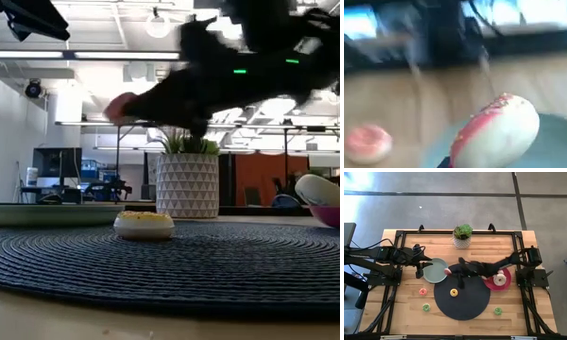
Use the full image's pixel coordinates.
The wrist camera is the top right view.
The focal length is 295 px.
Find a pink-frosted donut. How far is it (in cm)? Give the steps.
Pixel: (494, 139)
Opposite edges: (458, 132), (504, 167)
Size in the image = √((504 − 458)² + (167 − 132)²) = 58 px
Real size ≈ 1.7 cm
Distance from the camera = focal length × real size / size in the image = 295 × 1.7 / 58 = 8.6 cm
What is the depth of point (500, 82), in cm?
40.8
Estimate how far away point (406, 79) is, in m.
0.441
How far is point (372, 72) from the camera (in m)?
0.468
